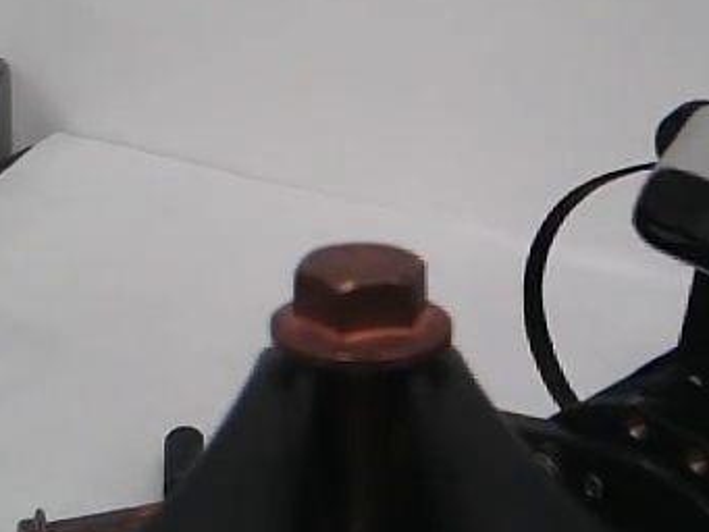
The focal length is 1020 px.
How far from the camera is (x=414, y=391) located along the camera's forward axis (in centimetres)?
10.5

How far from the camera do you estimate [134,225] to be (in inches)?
27.76

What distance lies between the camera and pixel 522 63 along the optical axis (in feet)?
2.252

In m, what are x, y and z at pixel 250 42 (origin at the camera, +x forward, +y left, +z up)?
(0.743, 0.077, 0.165)

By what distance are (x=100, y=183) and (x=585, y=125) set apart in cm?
35.4

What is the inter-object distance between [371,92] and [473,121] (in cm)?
7.7

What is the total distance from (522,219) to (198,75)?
0.874 feet

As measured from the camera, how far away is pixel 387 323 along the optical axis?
11.2cm

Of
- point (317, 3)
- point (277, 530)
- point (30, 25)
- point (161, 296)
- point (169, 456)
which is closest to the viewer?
point (277, 530)

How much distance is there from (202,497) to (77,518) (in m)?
0.379

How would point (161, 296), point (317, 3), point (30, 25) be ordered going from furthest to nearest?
point (30, 25) > point (317, 3) > point (161, 296)

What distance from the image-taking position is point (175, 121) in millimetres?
796

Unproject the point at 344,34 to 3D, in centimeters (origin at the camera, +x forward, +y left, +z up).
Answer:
(71.7, 0.7, 16.5)

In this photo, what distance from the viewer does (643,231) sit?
0.677 ft

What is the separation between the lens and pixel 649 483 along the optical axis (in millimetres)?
197

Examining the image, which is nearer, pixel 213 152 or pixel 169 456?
pixel 169 456

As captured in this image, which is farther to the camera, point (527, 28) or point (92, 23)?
point (92, 23)

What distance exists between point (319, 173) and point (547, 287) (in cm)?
19.6

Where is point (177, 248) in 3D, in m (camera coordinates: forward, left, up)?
(0.685, 0.118, 0.012)

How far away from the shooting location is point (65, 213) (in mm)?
713

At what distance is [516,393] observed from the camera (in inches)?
22.63

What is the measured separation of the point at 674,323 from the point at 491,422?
1.970 ft

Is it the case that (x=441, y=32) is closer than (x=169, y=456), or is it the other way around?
(x=169, y=456)
